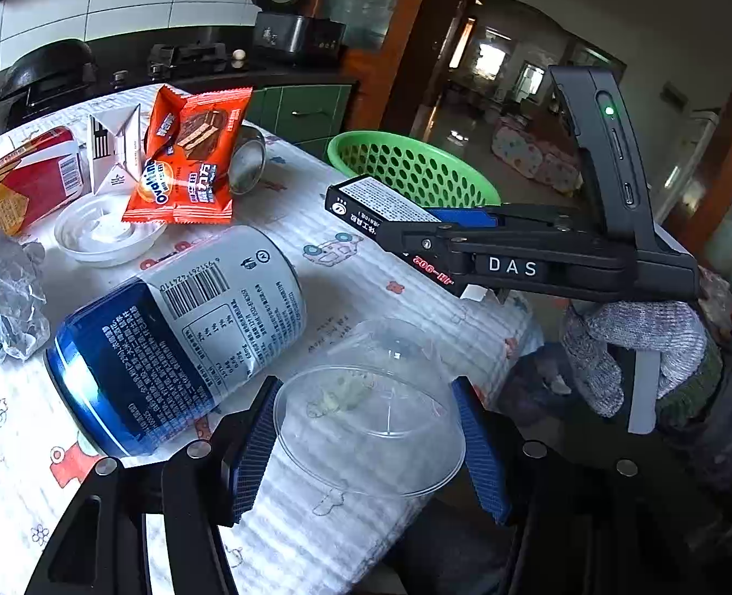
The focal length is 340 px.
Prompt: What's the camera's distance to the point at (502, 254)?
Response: Roughly 131 mm.

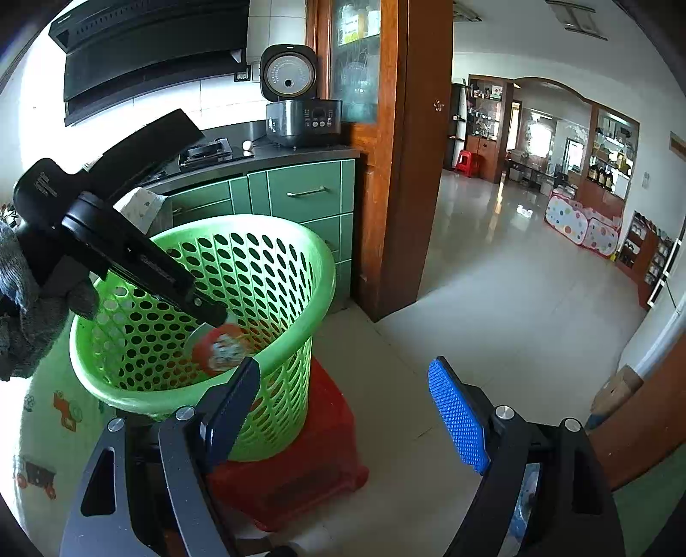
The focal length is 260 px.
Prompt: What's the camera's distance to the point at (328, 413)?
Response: Roughly 397 mm.

